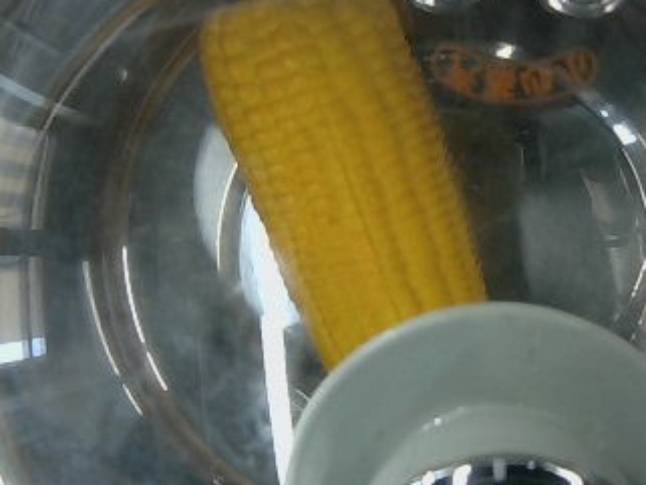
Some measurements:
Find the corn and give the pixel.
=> x=339, y=194
